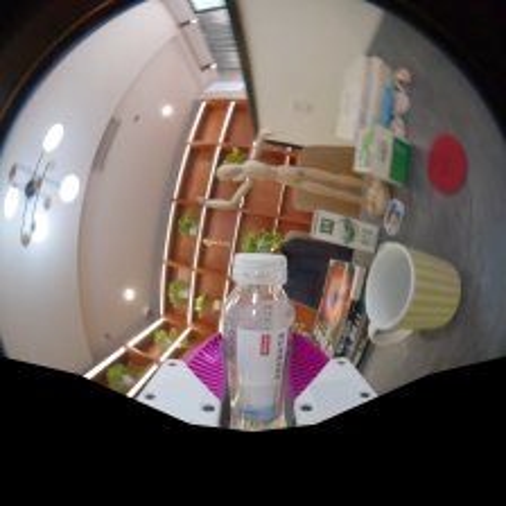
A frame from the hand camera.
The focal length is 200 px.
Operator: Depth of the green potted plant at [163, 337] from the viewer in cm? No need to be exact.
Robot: About 206 centimetres.
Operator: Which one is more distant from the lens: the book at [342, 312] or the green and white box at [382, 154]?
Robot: The farther one is the book.
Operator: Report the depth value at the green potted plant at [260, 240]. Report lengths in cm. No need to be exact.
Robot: It's roughly 225 centimetres from the lens.
